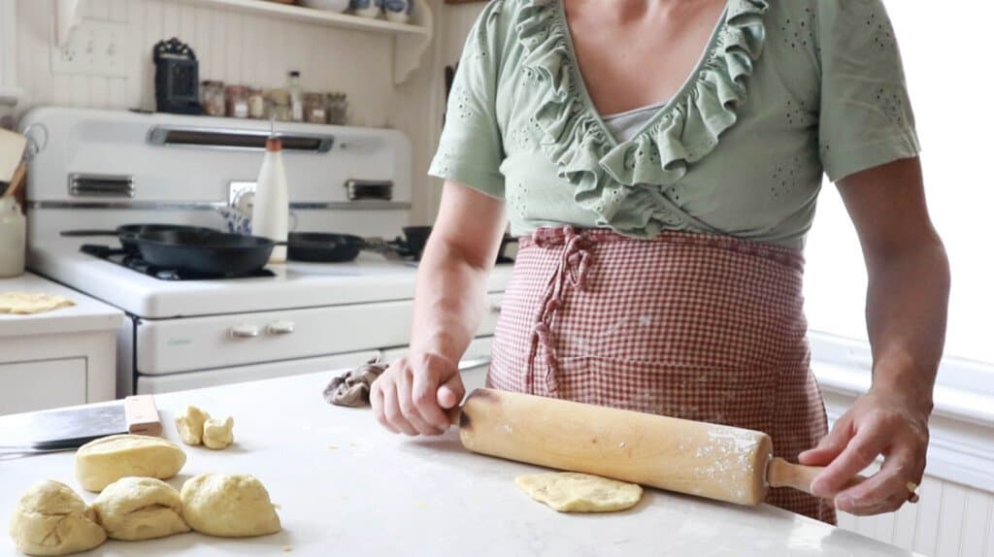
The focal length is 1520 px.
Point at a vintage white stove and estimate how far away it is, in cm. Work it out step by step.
Location: (196, 191)
Edges: (29, 187), (494, 314)
Span in the image = √((494 - 29)² + (314 - 187)²) = 482 px
Actual span ≈ 89.6 cm
Distance from the camera = focal length × actual span / span in the image = 1520 × 89.6 / 482 = 282.6 cm
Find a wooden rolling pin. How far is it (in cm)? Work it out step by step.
Location: (628, 445)
Edges: (449, 413), (864, 478)
Span in the image = √((864 - 449)² + (478 - 413)²) = 420 px
Actual span ≈ 42.8 cm
Distance from the camera = focal length × actual span / span in the image = 1520 × 42.8 / 420 = 154.9 cm
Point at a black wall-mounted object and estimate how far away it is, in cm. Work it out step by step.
Location: (176, 78)
Edges: (170, 39), (182, 114)
Span in the image = √((182 - 170)² + (114 - 39)²) = 76 px
Actual span ≈ 14.7 cm
Distance from the camera = focal length × actual span / span in the image = 1520 × 14.7 / 76 = 294.0 cm
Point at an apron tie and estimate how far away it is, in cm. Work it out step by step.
Location: (556, 292)
Edges: (548, 391), (571, 226)
Span in the image = √((571 - 548)² + (391 - 226)²) = 167 px
Actual span ≈ 18.4 cm
Distance from the camera = focal length × actual span / span in the image = 1520 × 18.4 / 167 = 167.5 cm
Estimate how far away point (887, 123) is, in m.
1.613
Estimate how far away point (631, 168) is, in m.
1.652
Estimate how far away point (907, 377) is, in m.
1.550
